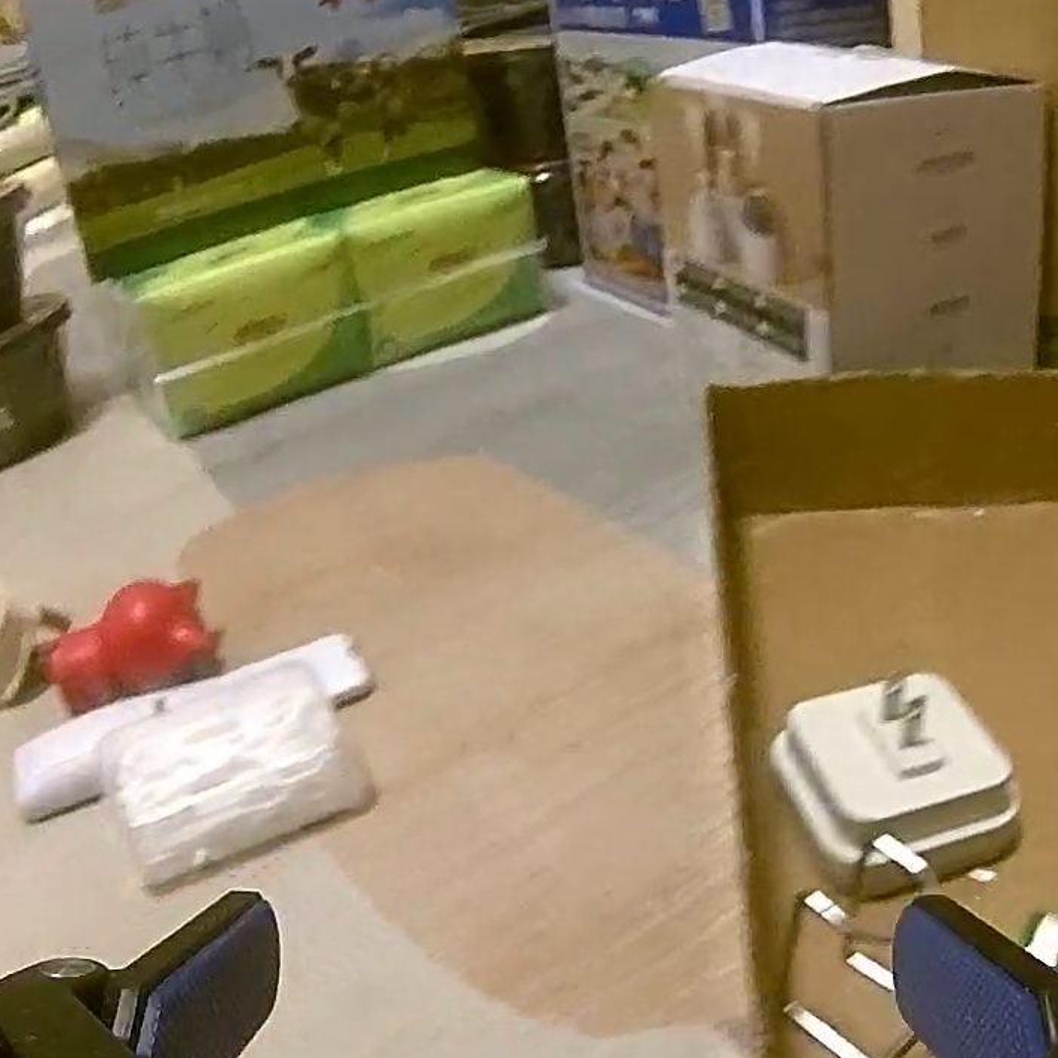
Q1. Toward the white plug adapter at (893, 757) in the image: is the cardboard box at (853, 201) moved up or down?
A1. Down.

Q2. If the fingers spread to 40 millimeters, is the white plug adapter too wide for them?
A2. Yes.

